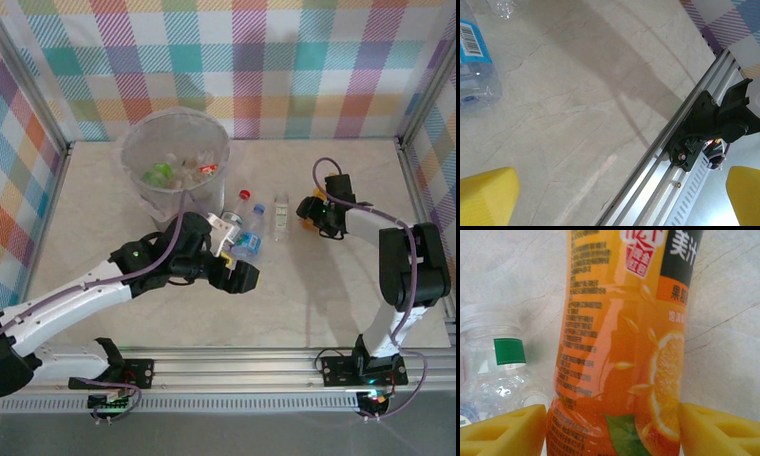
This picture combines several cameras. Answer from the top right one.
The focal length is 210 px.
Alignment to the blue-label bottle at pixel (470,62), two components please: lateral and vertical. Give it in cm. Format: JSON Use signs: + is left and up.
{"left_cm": 14.9, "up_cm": 1.6}
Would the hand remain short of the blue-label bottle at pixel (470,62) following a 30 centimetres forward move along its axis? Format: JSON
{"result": false}
